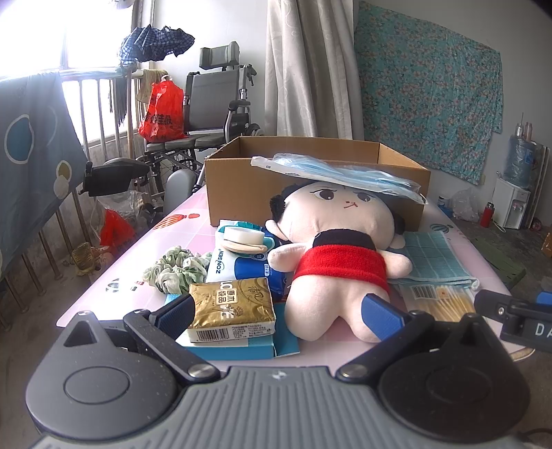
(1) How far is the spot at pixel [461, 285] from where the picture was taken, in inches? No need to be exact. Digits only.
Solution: 11
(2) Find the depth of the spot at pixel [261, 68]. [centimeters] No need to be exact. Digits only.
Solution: 222
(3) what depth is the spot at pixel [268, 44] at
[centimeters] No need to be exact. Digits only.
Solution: 154
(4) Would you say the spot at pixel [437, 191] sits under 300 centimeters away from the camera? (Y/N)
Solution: Y.
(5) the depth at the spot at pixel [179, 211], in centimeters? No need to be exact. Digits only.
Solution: 49
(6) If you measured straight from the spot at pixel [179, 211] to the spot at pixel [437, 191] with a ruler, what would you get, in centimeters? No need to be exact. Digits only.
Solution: 187
